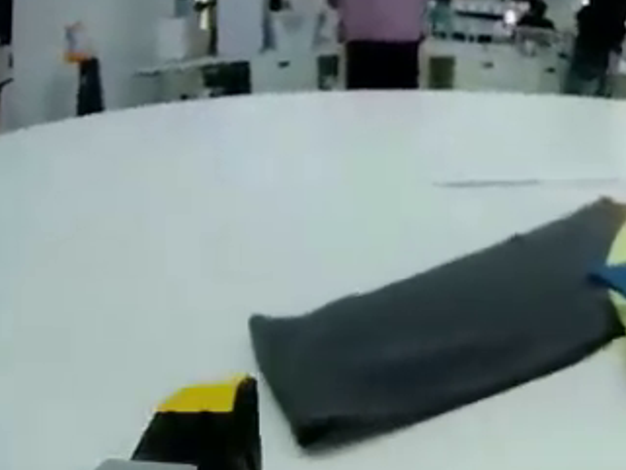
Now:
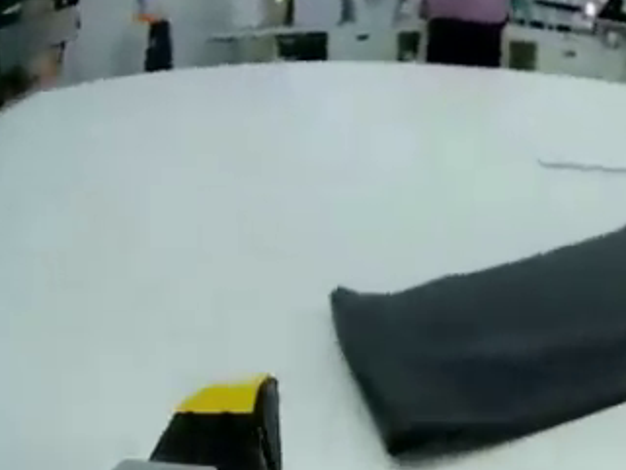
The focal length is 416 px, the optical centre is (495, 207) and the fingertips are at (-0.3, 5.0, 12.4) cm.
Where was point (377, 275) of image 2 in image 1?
[285, 298]
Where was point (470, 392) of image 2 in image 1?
[364, 392]
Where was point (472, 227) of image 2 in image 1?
[373, 249]
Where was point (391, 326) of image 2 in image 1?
[300, 343]
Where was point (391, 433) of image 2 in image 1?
[300, 428]
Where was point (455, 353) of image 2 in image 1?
[356, 362]
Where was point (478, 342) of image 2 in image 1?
[377, 351]
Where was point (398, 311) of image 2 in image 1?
[306, 329]
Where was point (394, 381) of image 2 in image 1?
[302, 386]
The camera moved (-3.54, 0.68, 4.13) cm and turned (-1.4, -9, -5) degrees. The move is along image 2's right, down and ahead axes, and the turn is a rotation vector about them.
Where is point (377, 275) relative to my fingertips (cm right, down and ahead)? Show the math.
Match in image 1: (285, 298)
Lens distortion: too large to triangulate
Depth ~ 25.0 cm
Right of the camera ~ -7.4 cm
Down from the camera ~ 4.3 cm
Offset = (right, down, depth) - fingertips = (-7.4, 4.3, 25.0) - (-0.3, 5.0, 12.4) = (-7.1, -0.7, 12.6) cm
Between the fingers? no
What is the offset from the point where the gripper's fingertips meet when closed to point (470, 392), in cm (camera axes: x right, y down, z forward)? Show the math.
Match in image 1: (364, 392)
Lens distortion: too large to triangulate
Depth ~ 17.3 cm
Right of the camera ~ -1.1 cm
Down from the camera ~ 8.3 cm
Offset = (right, down, depth) - fingertips = (-1.1, 8.3, 17.3) - (-0.3, 5.0, 12.4) = (-0.8, 3.3, 4.9) cm
Between the fingers? no
